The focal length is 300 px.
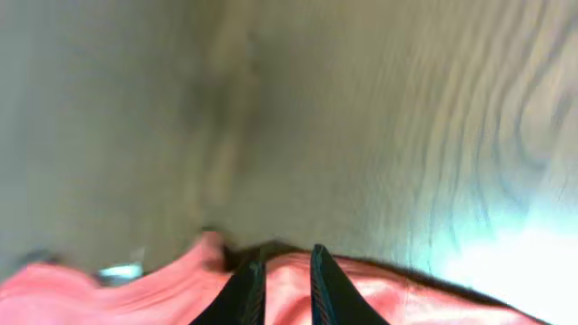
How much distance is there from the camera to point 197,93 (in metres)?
0.222

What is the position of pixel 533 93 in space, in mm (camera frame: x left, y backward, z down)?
(-142, -170, -40)

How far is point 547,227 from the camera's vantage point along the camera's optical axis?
17.1 cm

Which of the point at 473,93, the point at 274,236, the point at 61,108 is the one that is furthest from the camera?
the point at 61,108

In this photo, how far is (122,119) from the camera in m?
0.240

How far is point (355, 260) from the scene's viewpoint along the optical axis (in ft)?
0.651

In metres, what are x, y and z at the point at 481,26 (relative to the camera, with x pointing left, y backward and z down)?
(-0.115, -0.176, -0.081)

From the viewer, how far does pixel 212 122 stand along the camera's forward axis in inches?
8.66

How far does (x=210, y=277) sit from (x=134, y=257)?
0.232ft

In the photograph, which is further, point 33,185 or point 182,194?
point 33,185

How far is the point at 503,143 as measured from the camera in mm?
175

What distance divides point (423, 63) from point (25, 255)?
1.222 feet

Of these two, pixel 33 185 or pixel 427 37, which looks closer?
pixel 427 37

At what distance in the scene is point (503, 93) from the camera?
17.4cm

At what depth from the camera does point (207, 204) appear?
224 millimetres

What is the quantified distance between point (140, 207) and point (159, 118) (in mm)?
74

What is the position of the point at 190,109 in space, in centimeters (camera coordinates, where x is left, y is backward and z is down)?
(7.5, -22.4, -4.1)

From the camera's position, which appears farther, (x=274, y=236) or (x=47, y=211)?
(x=47, y=211)

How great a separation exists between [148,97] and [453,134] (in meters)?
0.222

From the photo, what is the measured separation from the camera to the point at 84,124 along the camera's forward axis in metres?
0.249

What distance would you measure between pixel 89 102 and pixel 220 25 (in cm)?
13.3

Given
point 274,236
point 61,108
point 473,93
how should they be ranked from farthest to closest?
point 61,108 > point 274,236 > point 473,93

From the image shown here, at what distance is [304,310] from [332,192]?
8.9 cm
